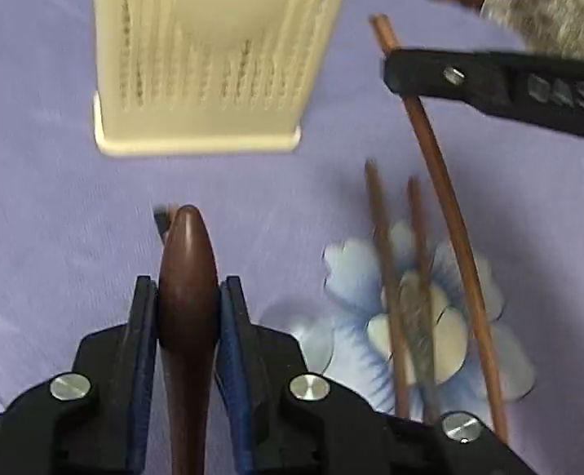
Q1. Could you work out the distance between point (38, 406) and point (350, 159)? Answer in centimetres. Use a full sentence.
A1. The distance separating point (38, 406) and point (350, 159) is roughly 28.5 centimetres.

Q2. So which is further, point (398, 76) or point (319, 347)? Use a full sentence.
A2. Comparing point (398, 76) with point (319, 347), the object at greater depth is point (319, 347).

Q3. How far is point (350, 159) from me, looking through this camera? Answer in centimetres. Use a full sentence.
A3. Along the camera's viewing axis, point (350, 159) is 33.2 centimetres out.

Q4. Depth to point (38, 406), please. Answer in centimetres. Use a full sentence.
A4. Point (38, 406) has a depth from the camera of 7.1 centimetres.

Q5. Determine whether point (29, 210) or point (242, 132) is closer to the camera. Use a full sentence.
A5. Between point (29, 210) and point (242, 132), the one more in the foreground is point (29, 210).

